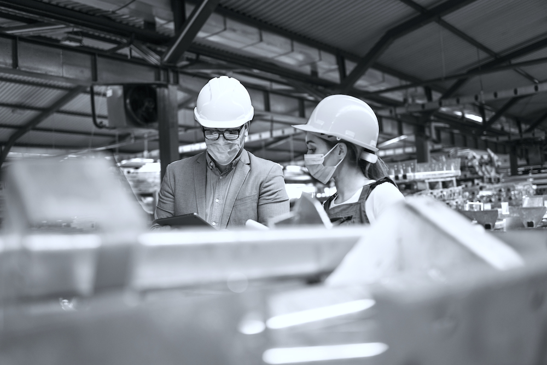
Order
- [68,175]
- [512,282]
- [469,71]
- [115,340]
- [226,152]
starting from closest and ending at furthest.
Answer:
[115,340]
[68,175]
[512,282]
[226,152]
[469,71]

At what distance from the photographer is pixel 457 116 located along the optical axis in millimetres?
12711

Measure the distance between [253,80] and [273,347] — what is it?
851cm

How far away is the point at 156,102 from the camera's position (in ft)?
19.8

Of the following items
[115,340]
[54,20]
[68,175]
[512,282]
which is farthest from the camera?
[54,20]

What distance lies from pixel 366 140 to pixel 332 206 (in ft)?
0.88

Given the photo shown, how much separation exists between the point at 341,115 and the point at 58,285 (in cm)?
129

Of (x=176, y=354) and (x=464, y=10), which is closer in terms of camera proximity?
(x=176, y=354)

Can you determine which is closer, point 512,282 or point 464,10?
point 512,282

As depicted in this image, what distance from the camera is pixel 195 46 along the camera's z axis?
247 inches

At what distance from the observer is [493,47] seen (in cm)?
895

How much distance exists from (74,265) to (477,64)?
10.4 metres

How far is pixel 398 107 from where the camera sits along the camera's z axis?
31.8ft

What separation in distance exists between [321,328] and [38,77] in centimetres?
576

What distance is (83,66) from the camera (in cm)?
564

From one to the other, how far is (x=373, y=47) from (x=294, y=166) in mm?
5600

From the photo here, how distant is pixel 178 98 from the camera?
9.41 metres

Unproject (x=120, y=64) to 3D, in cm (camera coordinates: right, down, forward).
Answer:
(-190, -146, 589)

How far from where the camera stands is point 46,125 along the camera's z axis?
34.3 ft

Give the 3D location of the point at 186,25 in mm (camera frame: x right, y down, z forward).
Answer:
(-922, -1664, 5039)

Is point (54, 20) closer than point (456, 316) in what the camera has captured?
No

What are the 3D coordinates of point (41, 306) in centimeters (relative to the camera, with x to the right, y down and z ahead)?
(-23, 12, 48)

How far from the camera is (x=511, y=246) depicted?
78 cm
